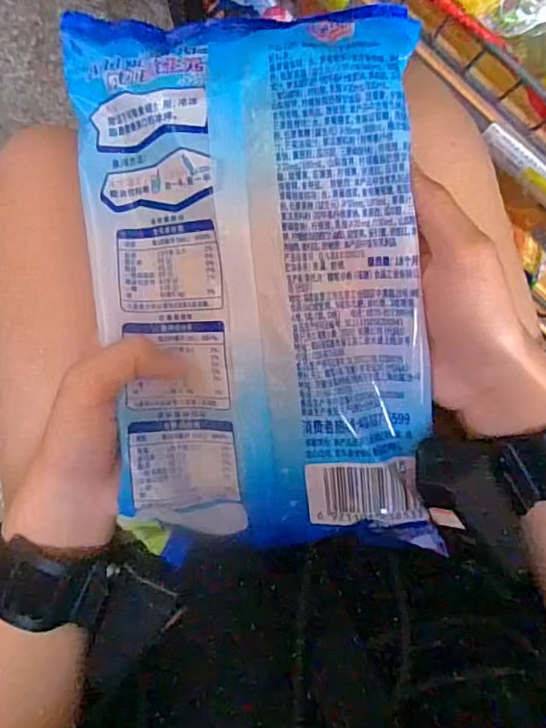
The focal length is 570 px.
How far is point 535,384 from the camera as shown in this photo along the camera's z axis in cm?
25.1

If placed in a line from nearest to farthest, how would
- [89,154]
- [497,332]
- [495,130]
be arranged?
[497,332], [89,154], [495,130]

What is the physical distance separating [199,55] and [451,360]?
0.604ft

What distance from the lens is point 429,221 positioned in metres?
0.244

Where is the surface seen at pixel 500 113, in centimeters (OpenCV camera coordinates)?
(16.7, -18.4, 40.8)

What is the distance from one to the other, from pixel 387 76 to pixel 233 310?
0.404ft

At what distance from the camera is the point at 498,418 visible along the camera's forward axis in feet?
0.872

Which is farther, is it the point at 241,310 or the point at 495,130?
the point at 495,130

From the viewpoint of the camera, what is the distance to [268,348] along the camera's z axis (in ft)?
0.838

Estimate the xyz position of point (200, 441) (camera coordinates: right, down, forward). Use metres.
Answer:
(-0.035, 0.037, 0.275)

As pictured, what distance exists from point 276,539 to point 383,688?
9.9 cm

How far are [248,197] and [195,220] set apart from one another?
0.030 meters

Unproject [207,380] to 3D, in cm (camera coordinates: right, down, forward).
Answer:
(-3.1, 0.8, 26.8)

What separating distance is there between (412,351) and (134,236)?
144 millimetres

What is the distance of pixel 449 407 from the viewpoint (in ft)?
0.894

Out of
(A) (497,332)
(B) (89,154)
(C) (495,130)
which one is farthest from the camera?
(C) (495,130)

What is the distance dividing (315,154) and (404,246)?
2.23 inches

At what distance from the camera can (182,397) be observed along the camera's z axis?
0.897ft

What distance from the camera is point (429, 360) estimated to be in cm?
26.7

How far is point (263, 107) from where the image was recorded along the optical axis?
0.242 m

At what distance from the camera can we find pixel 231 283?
255 mm

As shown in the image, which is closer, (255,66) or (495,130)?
(255,66)
